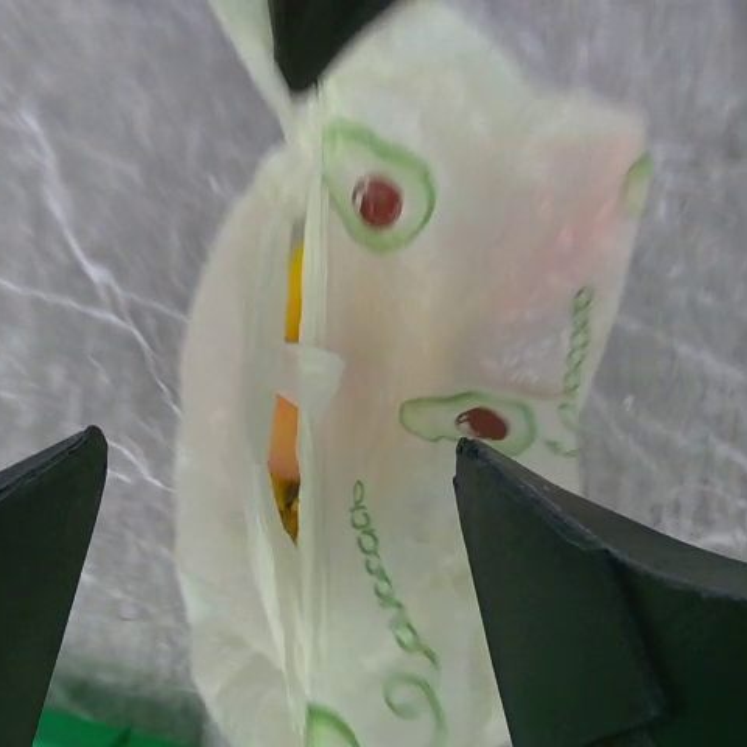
- I need to center on the plastic bag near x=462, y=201. Shift left or right?
- right
- How far does the camera sit from the plastic bag (centimeters)?
- 26.5 centimetres
